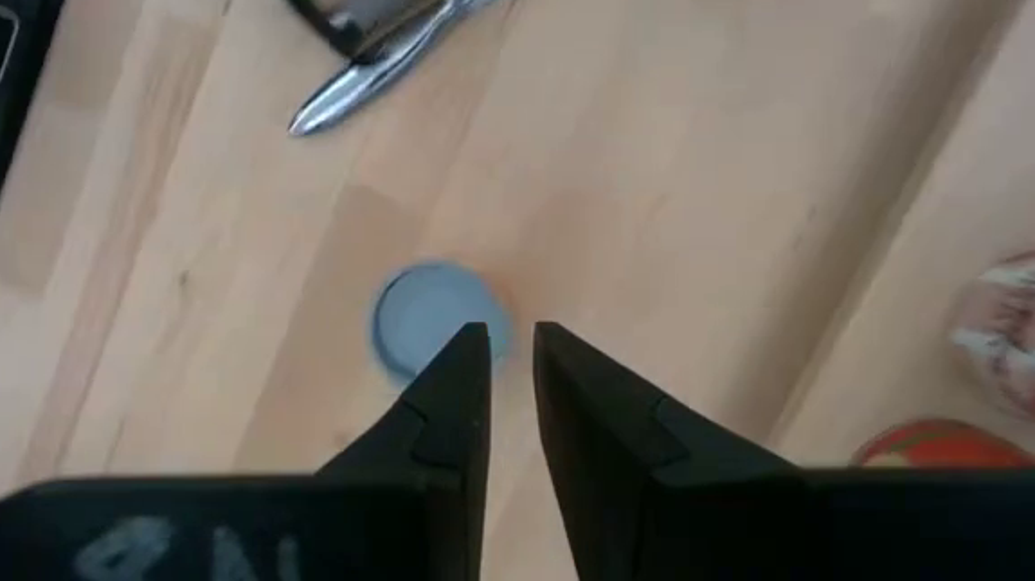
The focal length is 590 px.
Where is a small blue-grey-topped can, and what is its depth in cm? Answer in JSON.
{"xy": [436, 295], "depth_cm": 26.6}
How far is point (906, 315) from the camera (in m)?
0.220
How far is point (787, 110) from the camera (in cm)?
26.2
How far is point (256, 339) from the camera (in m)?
0.311
